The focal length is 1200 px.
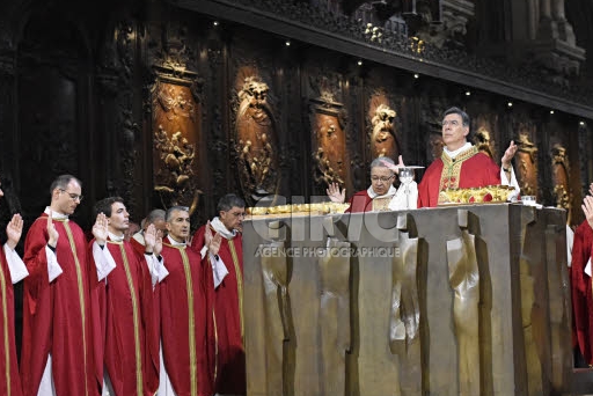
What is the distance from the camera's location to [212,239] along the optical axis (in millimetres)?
9271

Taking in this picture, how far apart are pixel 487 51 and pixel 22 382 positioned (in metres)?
15.6

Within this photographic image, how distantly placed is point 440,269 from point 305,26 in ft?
26.2

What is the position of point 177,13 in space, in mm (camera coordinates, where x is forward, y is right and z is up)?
(12725, -1254, 1952)

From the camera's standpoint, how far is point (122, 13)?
39.1ft

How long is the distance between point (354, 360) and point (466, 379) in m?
0.69

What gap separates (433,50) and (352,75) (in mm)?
1909

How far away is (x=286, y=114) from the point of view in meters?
14.5

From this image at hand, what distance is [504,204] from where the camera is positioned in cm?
647

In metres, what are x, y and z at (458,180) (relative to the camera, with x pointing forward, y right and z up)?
(7.91, 1.07, 0.12)

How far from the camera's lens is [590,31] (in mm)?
25322

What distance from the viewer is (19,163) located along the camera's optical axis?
1108 centimetres

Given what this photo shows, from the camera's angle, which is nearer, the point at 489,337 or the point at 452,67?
the point at 489,337

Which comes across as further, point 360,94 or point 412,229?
point 360,94

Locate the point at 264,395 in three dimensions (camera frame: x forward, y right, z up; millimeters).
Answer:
(7016, -188, -1162)

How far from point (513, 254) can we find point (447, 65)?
11.4 meters

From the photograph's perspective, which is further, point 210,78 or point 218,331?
point 210,78

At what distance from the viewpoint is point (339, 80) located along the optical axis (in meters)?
15.7

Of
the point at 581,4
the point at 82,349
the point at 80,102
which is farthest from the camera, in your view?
the point at 581,4

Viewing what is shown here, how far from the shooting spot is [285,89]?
1453 centimetres

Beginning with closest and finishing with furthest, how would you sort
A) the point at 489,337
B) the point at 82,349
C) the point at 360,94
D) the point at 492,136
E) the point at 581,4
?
the point at 489,337, the point at 82,349, the point at 360,94, the point at 492,136, the point at 581,4

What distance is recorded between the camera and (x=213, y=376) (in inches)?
377

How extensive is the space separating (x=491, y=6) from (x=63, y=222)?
15.6 m
